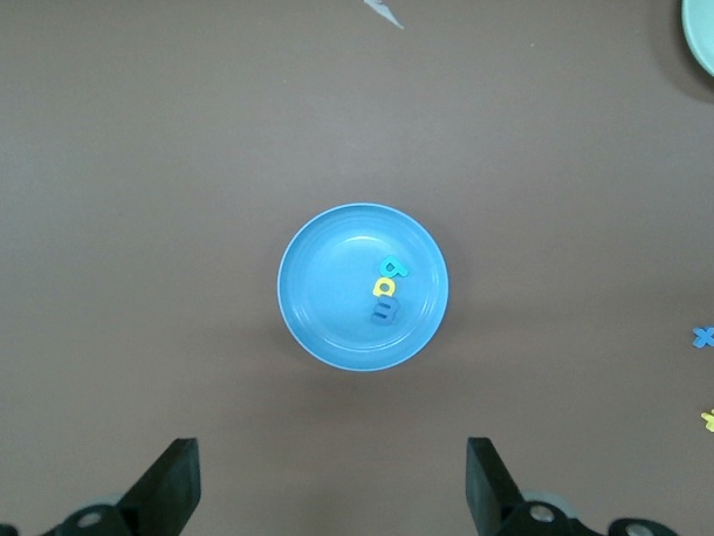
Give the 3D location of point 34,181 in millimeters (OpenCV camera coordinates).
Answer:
(-386, -103, 545)

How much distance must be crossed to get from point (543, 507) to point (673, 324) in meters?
0.561

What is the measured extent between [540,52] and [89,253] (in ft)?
1.914

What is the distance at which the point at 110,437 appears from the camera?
1.891 feet

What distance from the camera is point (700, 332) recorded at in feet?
1.778

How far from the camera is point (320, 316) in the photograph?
21.52 inches

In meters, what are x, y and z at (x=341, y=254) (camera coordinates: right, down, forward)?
(-0.019, -0.016, 0.541)

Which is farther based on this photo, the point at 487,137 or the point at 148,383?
the point at 148,383

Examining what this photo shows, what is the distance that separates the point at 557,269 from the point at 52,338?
62.9 centimetres

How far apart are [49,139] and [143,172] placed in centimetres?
11.6

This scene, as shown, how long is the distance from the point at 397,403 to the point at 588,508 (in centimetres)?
28.7

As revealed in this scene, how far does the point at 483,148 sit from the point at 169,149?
37.0 cm

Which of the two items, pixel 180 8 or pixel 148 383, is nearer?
pixel 180 8

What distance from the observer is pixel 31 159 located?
0.542m

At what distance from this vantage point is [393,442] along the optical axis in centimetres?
56.9

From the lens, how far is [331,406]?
565mm

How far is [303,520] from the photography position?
582mm

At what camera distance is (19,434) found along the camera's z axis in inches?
22.77

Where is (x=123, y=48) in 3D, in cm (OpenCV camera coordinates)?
(-26.9, -25.3, 52.7)

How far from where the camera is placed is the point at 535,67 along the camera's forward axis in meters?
0.519
